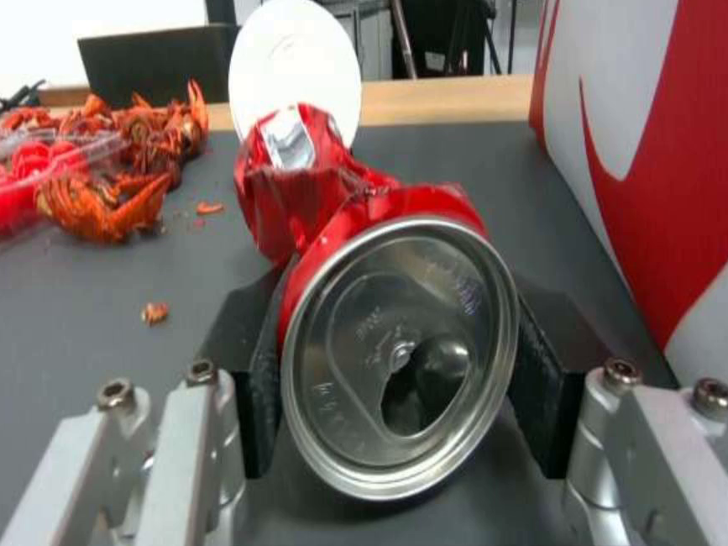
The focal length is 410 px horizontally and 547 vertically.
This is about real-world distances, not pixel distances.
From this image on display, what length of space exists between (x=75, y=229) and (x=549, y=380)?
26.2cm

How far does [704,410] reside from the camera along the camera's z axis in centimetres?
7.2

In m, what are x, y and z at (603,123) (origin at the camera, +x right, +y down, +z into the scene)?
(0.098, -0.046, 0.168)

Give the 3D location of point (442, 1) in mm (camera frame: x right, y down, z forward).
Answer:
(439, -1134, 2259)

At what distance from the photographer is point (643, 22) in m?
0.137

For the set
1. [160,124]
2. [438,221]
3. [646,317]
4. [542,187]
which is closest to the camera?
[438,221]

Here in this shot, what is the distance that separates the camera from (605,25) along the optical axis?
165 millimetres

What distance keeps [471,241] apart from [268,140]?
0.365 ft

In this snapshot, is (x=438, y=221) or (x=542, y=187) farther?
(x=542, y=187)

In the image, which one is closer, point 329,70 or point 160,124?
point 329,70

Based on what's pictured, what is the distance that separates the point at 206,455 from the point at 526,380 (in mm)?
74

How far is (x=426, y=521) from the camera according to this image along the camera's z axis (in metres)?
0.101

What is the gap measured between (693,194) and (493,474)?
0.260 feet

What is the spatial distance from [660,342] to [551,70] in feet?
0.487

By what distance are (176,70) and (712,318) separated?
0.639 meters

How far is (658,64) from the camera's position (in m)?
0.128

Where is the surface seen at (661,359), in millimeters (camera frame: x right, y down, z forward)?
(97, 21, 134)

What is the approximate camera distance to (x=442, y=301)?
0.101 m

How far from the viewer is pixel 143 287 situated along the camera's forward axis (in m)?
0.198

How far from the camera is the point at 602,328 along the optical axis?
148mm

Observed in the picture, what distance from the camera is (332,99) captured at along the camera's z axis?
0.908 feet

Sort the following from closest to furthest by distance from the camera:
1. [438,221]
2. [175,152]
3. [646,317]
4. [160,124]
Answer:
1. [438,221]
2. [646,317]
3. [175,152]
4. [160,124]

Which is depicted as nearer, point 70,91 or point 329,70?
point 329,70
